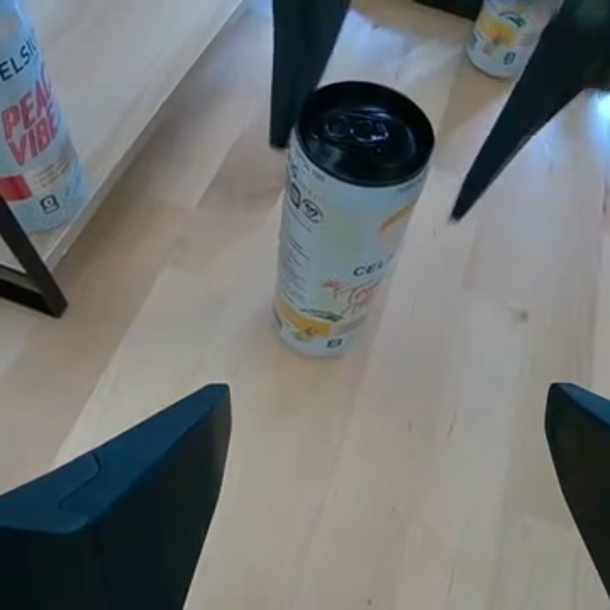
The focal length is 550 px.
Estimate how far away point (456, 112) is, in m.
0.455
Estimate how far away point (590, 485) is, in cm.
8.9
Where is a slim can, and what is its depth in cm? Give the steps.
Pixel: (353, 222)
Edge pixels: (284, 206), (403, 232)
Size in pixels = √((403 - 284)² + (232 - 206)²) = 122 px
True size ≈ 5.2 cm
Depth = focal length · true size / size in pixels = 550 · 5.2 / 122 = 23.4 cm
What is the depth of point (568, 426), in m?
0.096
